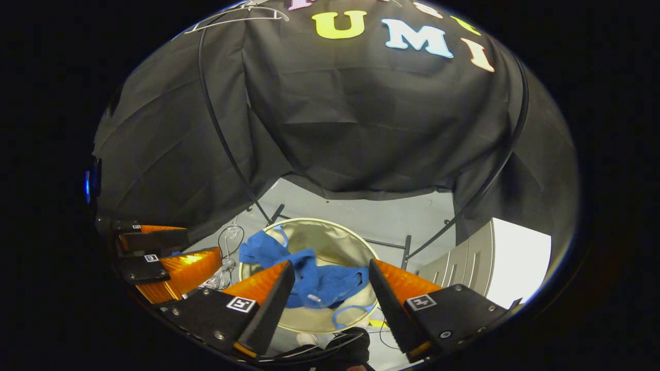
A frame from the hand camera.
What depth does the camera see the surface at [258, 84] at? Roughly is fine.
Answer: 71 centimeters.
Guess how far the surface at [415, 216] is from the lens. Roughly is fine.
Answer: 90 centimeters.
Which of the surface at [216, 257] and the surface at [236, 136] is at the greater distance from the camera?
Answer: The surface at [236, 136].
